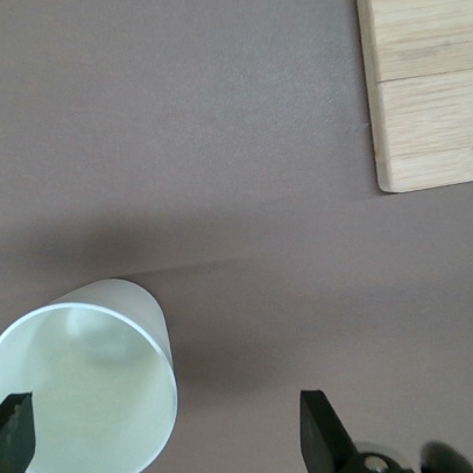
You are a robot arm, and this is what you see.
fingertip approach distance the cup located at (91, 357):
3 inches.
